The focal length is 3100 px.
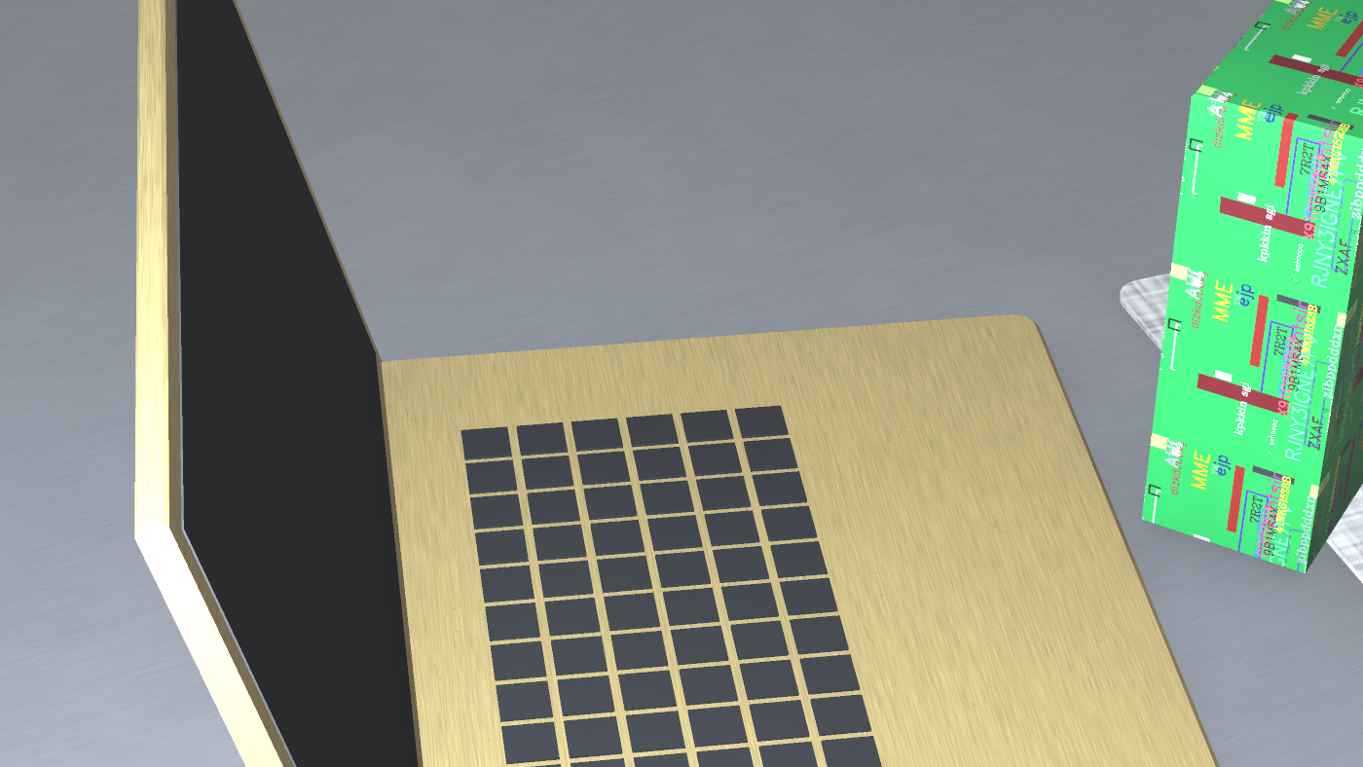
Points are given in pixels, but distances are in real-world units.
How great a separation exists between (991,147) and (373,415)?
0.323 metres

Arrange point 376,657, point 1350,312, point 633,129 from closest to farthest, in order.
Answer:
point 376,657 < point 1350,312 < point 633,129

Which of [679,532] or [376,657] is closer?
[376,657]

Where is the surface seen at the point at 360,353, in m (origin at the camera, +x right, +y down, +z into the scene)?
(-0.108, -0.010, 1.047)

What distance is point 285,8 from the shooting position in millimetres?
1328

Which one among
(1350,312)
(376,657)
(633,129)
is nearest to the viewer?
(376,657)

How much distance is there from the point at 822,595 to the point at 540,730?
0.357ft

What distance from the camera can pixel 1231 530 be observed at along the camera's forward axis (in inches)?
40.24

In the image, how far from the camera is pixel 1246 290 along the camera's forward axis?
97.0cm

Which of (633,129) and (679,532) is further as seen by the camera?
(633,129)

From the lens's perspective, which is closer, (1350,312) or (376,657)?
(376,657)

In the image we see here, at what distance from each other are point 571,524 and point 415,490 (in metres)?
0.056

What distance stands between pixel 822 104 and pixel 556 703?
393 millimetres

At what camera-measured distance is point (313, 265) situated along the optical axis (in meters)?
0.999

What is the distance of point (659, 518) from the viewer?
102.1cm

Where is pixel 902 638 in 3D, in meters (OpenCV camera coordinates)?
(0.070, 0.080, 0.974)

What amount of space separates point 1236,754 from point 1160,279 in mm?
259

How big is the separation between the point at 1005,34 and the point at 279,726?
0.667m

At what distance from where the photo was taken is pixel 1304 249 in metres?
0.951

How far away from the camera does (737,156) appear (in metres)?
1.232

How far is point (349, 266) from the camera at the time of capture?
116.6 centimetres

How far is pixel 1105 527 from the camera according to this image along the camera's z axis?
1.020 meters

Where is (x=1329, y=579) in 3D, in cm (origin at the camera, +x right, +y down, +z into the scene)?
(21.3, 6.5, 101.8)
